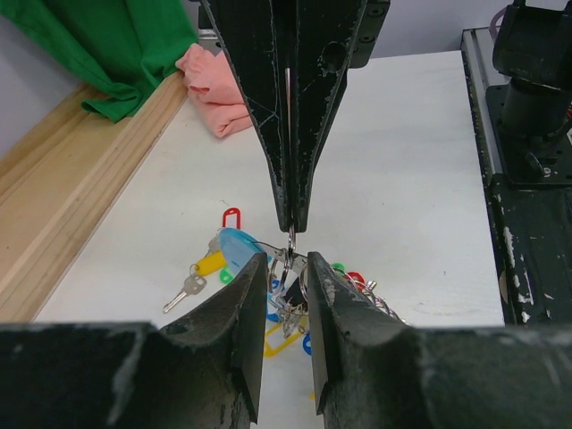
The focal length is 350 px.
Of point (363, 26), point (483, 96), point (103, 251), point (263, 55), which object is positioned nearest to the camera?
point (263, 55)

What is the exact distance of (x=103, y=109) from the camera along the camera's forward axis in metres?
0.656

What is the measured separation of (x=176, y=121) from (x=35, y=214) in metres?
0.265

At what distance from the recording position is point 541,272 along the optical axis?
30.3 cm

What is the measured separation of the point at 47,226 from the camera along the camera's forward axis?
1.350 ft

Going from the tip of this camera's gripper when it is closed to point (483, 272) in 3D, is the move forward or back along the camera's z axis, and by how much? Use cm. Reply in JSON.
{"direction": "forward", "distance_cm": 16.7}

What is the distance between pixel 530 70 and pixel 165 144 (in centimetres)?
50.5

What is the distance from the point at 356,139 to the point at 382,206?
13.0cm

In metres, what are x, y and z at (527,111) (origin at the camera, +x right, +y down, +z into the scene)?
(0.257, -0.112, 0.375)

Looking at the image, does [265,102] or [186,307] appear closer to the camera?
[265,102]

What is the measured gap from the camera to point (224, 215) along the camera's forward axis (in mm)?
435

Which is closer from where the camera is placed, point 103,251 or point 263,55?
point 263,55

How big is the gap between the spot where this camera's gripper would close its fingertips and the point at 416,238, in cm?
24.3

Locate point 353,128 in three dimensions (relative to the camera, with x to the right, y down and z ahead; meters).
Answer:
(0.089, -0.123, 0.502)

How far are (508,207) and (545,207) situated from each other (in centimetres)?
3.3

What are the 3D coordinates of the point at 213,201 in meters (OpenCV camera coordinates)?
(-0.103, -0.016, 0.459)

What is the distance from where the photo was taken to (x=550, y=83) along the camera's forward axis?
32.4 centimetres

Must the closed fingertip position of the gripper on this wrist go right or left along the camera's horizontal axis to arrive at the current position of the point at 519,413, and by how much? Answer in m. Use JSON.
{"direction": "right", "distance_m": 0.021}

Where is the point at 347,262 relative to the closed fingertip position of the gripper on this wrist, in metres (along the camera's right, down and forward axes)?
(0.059, 0.030, 0.205)

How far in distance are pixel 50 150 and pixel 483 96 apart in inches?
28.62

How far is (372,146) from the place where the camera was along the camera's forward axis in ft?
1.531

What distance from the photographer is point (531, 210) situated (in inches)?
13.59

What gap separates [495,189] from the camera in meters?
0.374

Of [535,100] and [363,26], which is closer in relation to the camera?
[363,26]

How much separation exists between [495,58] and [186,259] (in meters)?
0.396

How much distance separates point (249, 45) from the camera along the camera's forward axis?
0.341 feet

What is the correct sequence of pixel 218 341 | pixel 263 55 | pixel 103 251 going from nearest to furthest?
pixel 218 341
pixel 263 55
pixel 103 251
